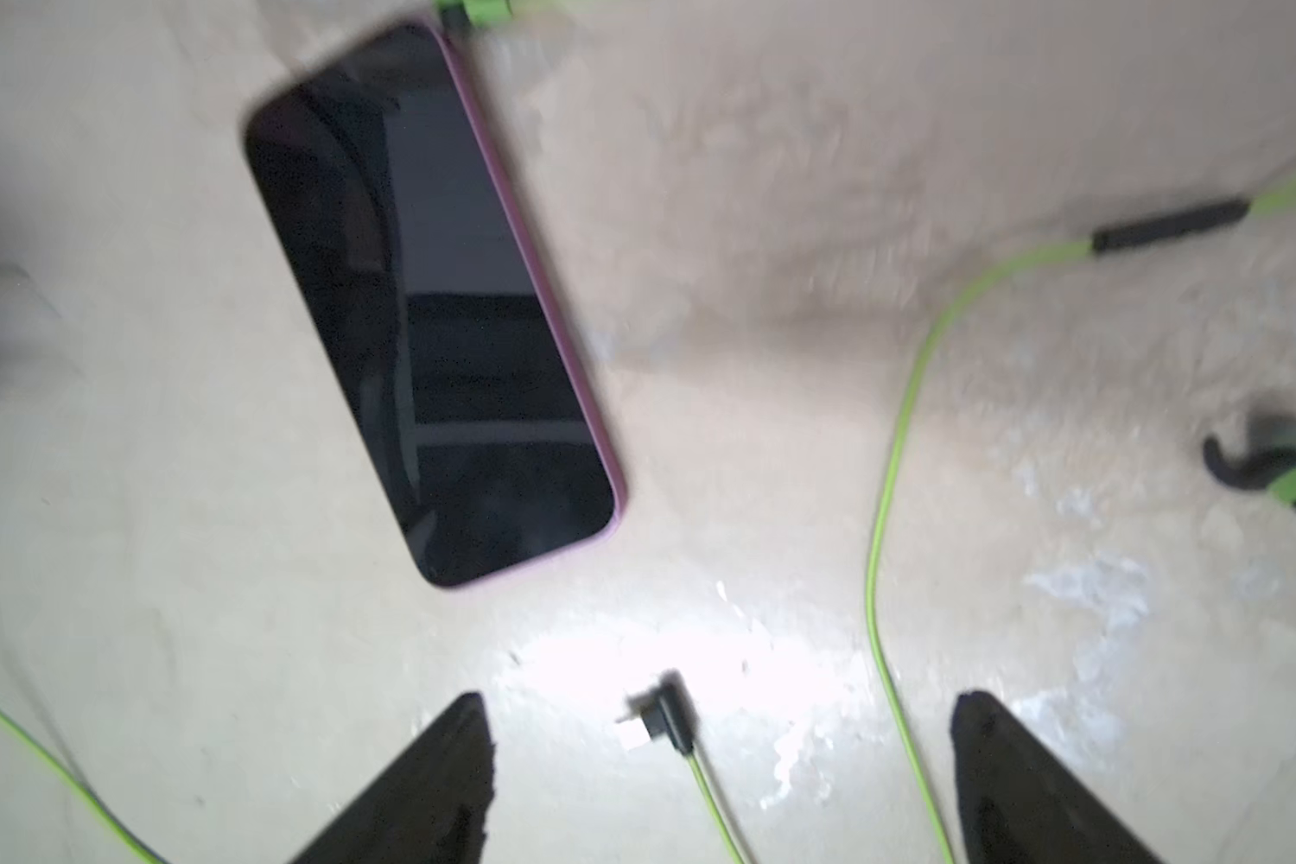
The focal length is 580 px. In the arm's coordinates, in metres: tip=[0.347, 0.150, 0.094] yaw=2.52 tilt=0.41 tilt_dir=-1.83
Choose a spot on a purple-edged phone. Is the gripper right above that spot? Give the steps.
Purple-edged phone: at (372, 157)
Spot straight below the gripper: (767, 560)
Gap right in the image ~ -0.117 m
Gap up in the image ~ 0.110 m
Image right, in the arm's axes = (cos(yaw), sin(yaw)) = (cos(2.52), sin(2.52)) = (-0.813, 0.582)
Image up, in the arm's axes = (-sin(yaw), cos(yaw)) = (-0.582, -0.813)
Move = gap right * image right + gap up * image up = -0.117 * (-0.813, 0.582) + 0.110 * (-0.582, -0.813) = (0.031, -0.158) m
Goal = tip + move = (0.347, 0.150) + (0.031, -0.158) = (0.378, -0.008) m
Length of the move = sqrt(0.031**2 + (-0.158)**2) = 0.161 m
Lined up (within 0.02 m)? 0.161 >= 0.02, so no
